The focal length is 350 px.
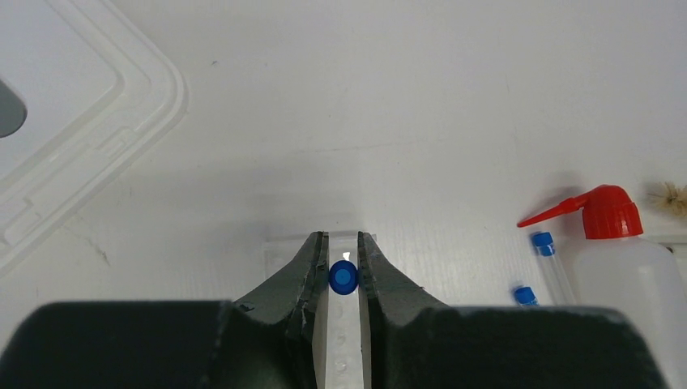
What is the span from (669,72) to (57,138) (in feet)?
1.639

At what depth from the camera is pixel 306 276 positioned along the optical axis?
9.5cm

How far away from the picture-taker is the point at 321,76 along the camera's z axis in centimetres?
28.1

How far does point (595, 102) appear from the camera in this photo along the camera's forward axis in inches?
11.81

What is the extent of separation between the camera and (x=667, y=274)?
0.232 meters

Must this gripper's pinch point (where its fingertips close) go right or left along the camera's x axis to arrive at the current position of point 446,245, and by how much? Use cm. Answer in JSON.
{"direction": "right", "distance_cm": 7.7}

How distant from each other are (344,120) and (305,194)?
6.7cm

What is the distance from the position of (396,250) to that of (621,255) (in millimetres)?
152

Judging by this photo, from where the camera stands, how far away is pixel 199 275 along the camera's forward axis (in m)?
0.252

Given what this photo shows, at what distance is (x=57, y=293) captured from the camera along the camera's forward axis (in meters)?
0.242

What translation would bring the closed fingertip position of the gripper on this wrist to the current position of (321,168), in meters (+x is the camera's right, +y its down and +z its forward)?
(-0.020, -0.040, 0.121)

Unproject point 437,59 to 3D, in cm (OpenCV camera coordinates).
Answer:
(7.4, -11.5, 29.2)

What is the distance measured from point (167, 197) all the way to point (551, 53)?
337mm

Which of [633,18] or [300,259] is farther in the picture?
[633,18]

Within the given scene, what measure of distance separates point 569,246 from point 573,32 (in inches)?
7.46

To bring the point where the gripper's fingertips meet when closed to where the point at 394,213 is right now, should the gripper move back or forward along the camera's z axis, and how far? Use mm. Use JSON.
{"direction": "forward", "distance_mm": 122}

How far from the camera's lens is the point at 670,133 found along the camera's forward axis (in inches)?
11.90

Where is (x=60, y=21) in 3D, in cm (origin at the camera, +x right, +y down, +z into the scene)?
(-21.1, -12.9, 25.4)

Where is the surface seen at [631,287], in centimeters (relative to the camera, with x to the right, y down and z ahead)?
(19.0, 6.0, 23.3)

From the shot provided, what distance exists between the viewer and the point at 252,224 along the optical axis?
0.853ft

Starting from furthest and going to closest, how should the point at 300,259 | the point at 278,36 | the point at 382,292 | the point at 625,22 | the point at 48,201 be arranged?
1. the point at 625,22
2. the point at 278,36
3. the point at 48,201
4. the point at 300,259
5. the point at 382,292

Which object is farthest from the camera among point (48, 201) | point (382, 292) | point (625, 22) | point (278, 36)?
point (625, 22)

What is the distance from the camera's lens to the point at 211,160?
10.39 inches

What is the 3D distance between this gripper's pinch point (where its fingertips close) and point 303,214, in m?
0.120

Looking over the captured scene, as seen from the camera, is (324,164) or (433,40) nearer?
(324,164)

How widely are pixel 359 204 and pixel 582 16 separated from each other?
0.266 meters

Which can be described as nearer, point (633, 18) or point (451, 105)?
point (451, 105)
